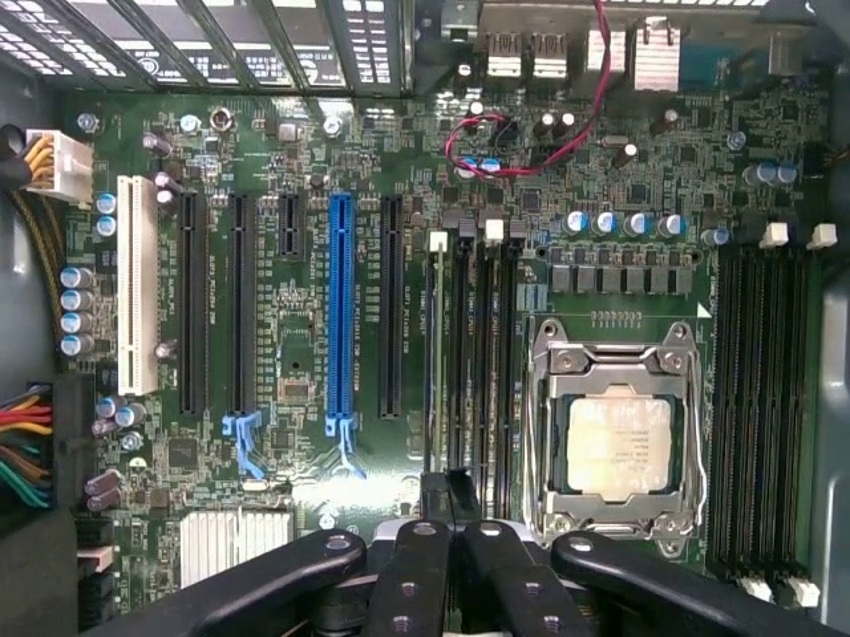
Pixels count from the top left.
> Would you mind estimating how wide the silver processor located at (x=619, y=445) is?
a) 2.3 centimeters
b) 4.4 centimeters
b) 4.4 centimeters
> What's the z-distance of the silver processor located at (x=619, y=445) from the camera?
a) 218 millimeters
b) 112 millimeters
a) 218 millimeters
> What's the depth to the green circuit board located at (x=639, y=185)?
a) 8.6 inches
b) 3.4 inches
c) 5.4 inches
a) 8.6 inches
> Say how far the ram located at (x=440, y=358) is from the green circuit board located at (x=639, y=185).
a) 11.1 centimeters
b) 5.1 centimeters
a) 11.1 centimeters
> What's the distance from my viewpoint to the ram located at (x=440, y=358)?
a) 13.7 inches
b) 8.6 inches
b) 8.6 inches
